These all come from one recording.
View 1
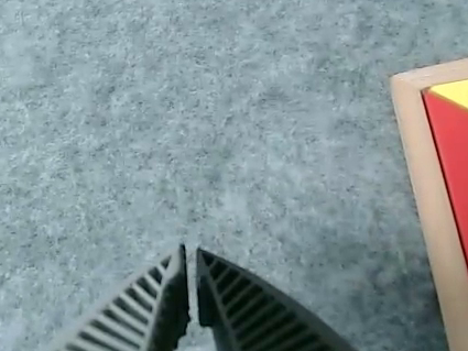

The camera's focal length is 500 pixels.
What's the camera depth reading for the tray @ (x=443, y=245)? 16.0 cm
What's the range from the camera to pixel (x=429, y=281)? 16.2 cm
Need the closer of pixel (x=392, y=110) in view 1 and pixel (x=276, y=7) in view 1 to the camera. Pixel (x=392, y=110) in view 1
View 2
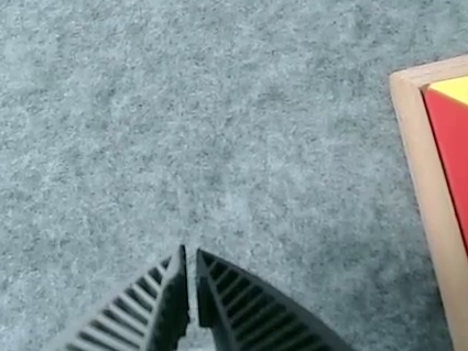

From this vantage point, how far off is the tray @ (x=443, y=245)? 15.9 cm
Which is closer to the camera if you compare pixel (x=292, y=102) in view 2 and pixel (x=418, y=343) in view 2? Pixel (x=418, y=343) in view 2
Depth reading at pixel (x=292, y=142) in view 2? 19.9 cm
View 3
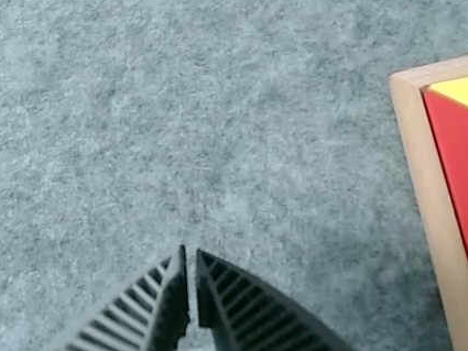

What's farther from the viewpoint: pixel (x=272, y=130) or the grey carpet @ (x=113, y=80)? The grey carpet @ (x=113, y=80)
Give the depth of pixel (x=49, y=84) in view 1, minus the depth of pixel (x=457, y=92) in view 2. 8.1 cm
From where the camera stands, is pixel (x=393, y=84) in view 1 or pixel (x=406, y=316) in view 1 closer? Pixel (x=406, y=316) in view 1
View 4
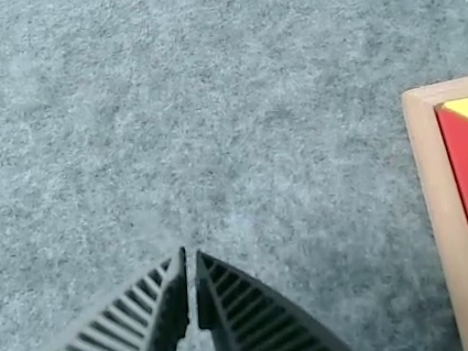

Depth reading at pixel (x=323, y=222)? 17.7 cm
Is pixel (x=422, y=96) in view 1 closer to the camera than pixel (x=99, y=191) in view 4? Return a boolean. True
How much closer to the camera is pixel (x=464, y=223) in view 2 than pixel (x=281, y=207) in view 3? 3.2 cm
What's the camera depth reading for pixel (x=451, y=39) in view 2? 19.2 cm
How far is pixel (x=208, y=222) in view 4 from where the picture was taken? 19.3 cm
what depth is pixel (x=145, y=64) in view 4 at 24.5 cm
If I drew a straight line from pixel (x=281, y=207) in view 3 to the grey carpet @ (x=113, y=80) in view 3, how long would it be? 11.5 cm
